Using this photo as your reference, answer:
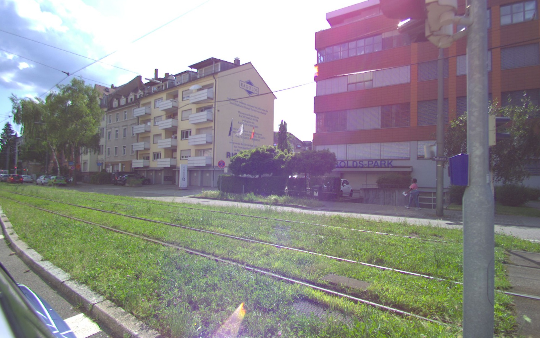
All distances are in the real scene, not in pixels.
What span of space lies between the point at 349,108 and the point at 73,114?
37555 mm

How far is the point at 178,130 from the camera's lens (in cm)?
4136

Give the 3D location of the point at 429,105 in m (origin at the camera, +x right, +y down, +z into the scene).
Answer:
(17.69, -6.59, 30.28)

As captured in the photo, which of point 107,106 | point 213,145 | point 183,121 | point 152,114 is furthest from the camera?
point 107,106

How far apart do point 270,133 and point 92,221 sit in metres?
38.1

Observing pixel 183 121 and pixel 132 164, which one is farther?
pixel 132 164

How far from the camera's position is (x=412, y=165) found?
30.8 m

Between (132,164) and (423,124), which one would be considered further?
(132,164)

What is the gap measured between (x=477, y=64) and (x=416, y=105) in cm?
3337

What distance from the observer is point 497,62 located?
5.43 ft

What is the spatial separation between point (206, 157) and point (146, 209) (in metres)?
24.8

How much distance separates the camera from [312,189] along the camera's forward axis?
20.4 meters

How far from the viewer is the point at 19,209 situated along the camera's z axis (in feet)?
35.0

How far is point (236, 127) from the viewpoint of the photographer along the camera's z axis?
38944 millimetres

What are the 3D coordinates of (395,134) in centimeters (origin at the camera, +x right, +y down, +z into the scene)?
(1467, -369, 3179)

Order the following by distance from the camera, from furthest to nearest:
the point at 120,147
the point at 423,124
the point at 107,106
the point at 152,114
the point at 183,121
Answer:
the point at 107,106 > the point at 120,147 > the point at 152,114 > the point at 183,121 > the point at 423,124

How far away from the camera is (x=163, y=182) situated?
43.5m

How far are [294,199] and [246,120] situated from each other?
24.7 metres

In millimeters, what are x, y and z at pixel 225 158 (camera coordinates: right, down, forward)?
(-5350, -1261, 37300)

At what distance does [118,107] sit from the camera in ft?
185

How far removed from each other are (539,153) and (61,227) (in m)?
19.4

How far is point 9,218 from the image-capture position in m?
8.04

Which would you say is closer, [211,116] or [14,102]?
[211,116]
